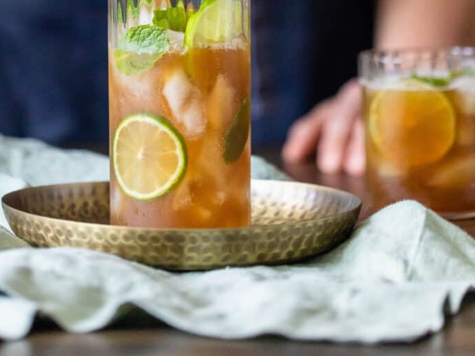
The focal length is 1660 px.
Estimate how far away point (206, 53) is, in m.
0.839
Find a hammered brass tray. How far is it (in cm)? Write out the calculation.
Pixel: (187, 248)
Opposite edges: (8, 219), (352, 228)
Size in pixels = sqrt((352 - 8)^2 + (228 - 219)^2) = 344 px
Actual size: about 16.7 cm
Depth = focal length * actual size / size in pixels = 1660 * 16.7 / 344 = 80.6 cm
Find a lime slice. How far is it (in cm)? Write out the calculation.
Pixel: (147, 156)
Opposite edges: (143, 113), (151, 199)
Size in pixels = sqrt((151 - 143)^2 + (199 - 113)^2) = 86 px
Actual size: about 4.3 cm
Depth = focal length * actual size / size in pixels = 1660 * 4.3 / 86 = 83.0 cm
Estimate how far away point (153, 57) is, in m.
0.838
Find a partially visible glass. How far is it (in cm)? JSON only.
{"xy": [181, 88], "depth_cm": 83.4}
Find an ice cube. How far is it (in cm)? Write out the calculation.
Pixel: (184, 102)
Opposite edges: (173, 69), (196, 135)
Size in pixels = sqrt((196 - 173)^2 + (135 - 69)^2) = 70 px
Actual size: about 3.5 cm
Depth = focal length * actual size / size in pixels = 1660 * 3.5 / 70 = 83.0 cm
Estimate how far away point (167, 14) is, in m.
0.844
